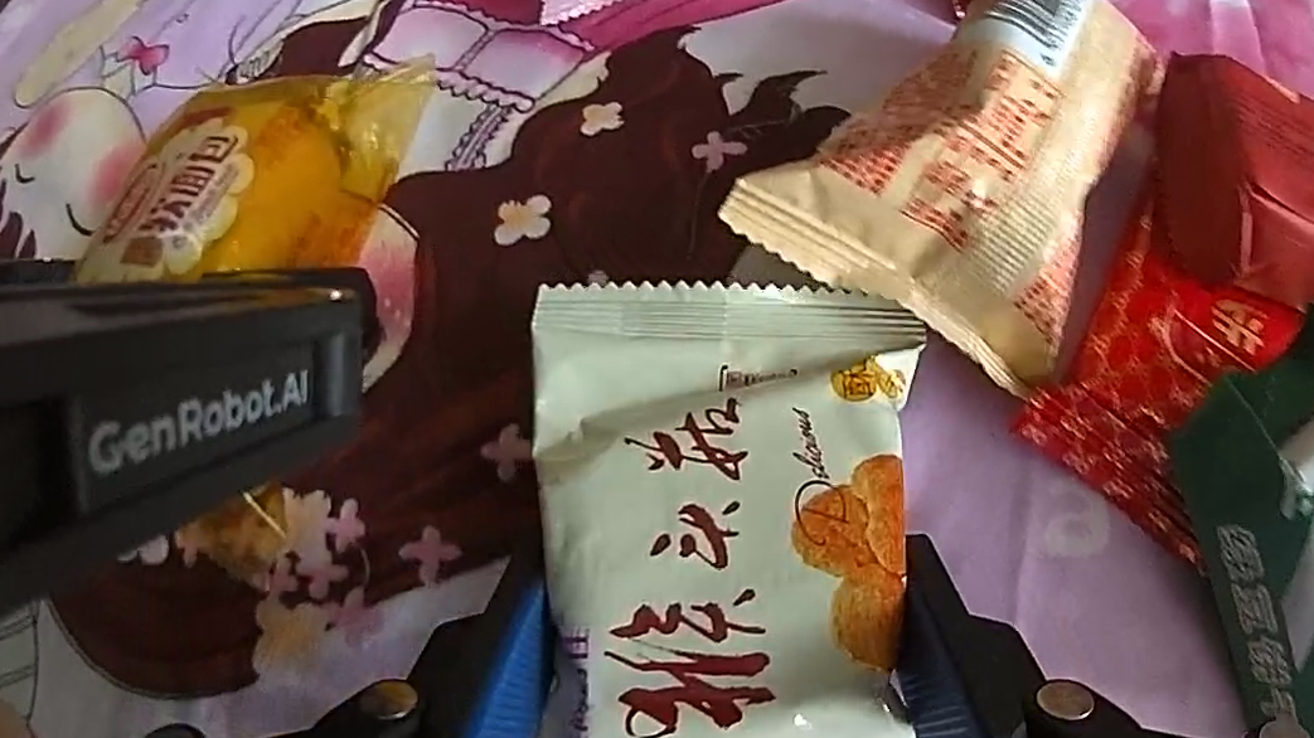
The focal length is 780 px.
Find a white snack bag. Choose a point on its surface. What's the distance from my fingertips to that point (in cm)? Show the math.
Where the fingertips would meet: pixel (722, 563), depth ≈ 12.9 cm
White snack bag: pixel (718, 471), depth ≈ 10.8 cm
Forward = object depth − fingertip depth = 10.8 − 12.9 = -2.1 cm
Right of the fingertips ≈ -0.1 cm
Down from the fingertips ≈ -2.0 cm
Total distance = √(forward² + right² + down²) = √((-2.1)² + (-0.1)² + (-2.0)²) = 2.9 cm
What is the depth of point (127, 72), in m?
0.18
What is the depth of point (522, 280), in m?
0.15
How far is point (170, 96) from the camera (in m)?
0.18
